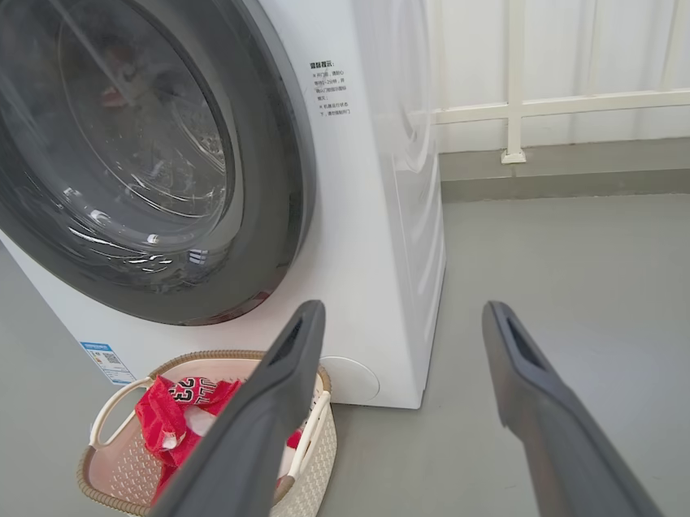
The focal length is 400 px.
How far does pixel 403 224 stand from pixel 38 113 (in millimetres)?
475

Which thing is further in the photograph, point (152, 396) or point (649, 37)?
point (649, 37)

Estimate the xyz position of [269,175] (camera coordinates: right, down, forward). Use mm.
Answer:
(-74, -81, 410)

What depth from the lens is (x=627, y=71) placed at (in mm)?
1054

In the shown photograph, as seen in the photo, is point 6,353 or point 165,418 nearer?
point 165,418

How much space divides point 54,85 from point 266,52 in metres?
0.335

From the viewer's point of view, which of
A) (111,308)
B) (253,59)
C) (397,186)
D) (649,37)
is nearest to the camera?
(253,59)

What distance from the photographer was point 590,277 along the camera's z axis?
80.4 centimetres

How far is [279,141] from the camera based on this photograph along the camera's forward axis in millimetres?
378

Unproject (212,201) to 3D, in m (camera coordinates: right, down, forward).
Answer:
(-0.164, -0.070, 0.526)

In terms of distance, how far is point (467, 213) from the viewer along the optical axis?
46.33 inches

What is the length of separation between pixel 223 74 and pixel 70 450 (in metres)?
0.726

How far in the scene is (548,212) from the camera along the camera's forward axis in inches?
42.57

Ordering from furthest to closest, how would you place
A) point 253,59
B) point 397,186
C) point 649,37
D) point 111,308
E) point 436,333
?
point 649,37 → point 436,333 → point 111,308 → point 397,186 → point 253,59

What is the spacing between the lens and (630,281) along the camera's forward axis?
0.765 metres

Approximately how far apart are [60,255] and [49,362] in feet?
1.839

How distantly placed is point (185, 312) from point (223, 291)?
3.03 inches

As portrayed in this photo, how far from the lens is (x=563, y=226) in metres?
1.006

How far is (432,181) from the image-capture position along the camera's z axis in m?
0.716

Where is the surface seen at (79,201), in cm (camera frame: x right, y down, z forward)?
(-35.8, -7.6, 58.2)

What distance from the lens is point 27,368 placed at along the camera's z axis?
0.983 meters

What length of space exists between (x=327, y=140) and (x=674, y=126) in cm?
129.5

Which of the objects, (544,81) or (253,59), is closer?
(253,59)
